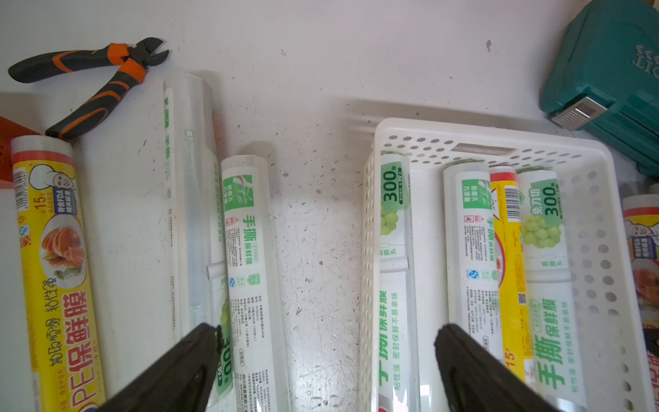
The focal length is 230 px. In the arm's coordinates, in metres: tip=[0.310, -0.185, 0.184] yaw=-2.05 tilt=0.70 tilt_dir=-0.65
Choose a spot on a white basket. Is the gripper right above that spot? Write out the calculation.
White basket: at (593, 263)
Where the gripper would land: (308, 286)
Offset right in the image ~ 0.296 m
Offset up in the image ~ 0.022 m
Image right, in the arm's axes = (cos(yaw), sin(yaw)) = (cos(-2.05), sin(-2.05)) = (-0.461, -0.887)
Image up, in the arm's axes = (-sin(yaw), cos(yaw)) = (0.887, -0.461)
Move = offset right * image right + offset up * image up = 0.296 * (-0.461, -0.887) + 0.022 * (0.887, -0.461) = (-0.117, -0.273) m
Target = tip + move = (0.310, -0.185) + (-0.117, -0.273) = (0.193, -0.458) m
Distance to move = sqrt((-0.117)**2 + (-0.273)**2) = 0.297 m
Lined up (within 0.02 m)? 0.297 >= 0.02, so no
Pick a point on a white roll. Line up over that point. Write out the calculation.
White roll: at (257, 323)
Where the gripper would land: (308, 286)
Offset right in the image ~ -0.048 m
Offset up in the image ~ -0.025 m
Image right, in the arm's axes = (cos(yaw), sin(yaw)) = (cos(-2.05), sin(-2.05)) = (-0.461, -0.887)
Image up, in the arm's axes = (-sin(yaw), cos(yaw)) = (0.887, -0.461)
Move = offset right * image right + offset up * image up = -0.048 * (-0.461, -0.887) + (-0.025) * (0.887, -0.461) = (0.000, 0.054) m
Target = tip + move = (0.310, -0.185) + (0.000, 0.054) = (0.310, -0.131) m
Distance to move = sqrt(0.000**2 + 0.054**2) = 0.054 m
Already lined up (within 0.02 m)? 0.054 >= 0.02, so no
